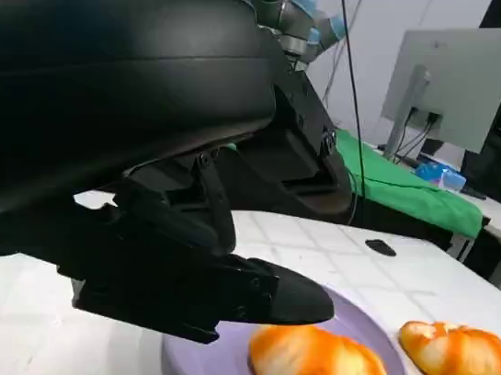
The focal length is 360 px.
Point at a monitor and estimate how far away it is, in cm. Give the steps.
Position in the image: (452, 85)
Edge pixels: (455, 28), (456, 146)
Apparent span = √((456 - 455)² + (146 - 28)²) = 118 px
Real span ≈ 38.1 cm
Depth = focal length × real span / apparent span = 360 × 38.1 / 118 = 116.2 cm
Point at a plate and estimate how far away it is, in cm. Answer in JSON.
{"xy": [209, 373], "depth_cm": 25.4}
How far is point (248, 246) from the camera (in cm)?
47.9
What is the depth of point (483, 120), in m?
1.027
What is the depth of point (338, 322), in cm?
35.6
